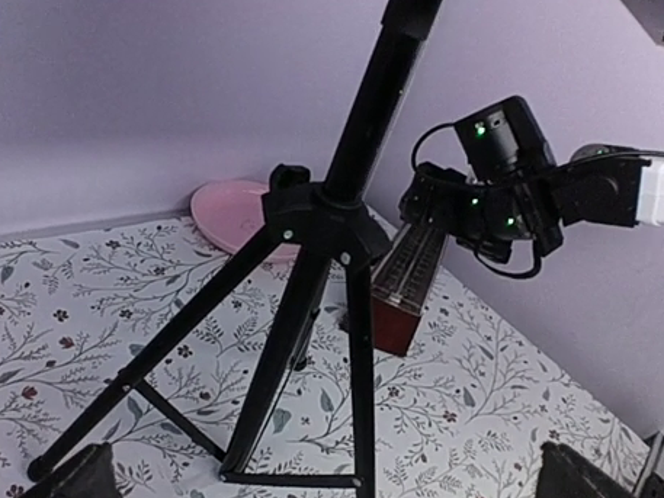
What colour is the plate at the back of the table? Light pink
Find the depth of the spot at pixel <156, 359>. 28.1 cm
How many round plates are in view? There is one round plate in view.
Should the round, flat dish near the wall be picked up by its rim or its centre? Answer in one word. Rim
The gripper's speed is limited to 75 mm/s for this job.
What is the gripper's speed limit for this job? 75 mm/s
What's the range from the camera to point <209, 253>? 66.4 cm
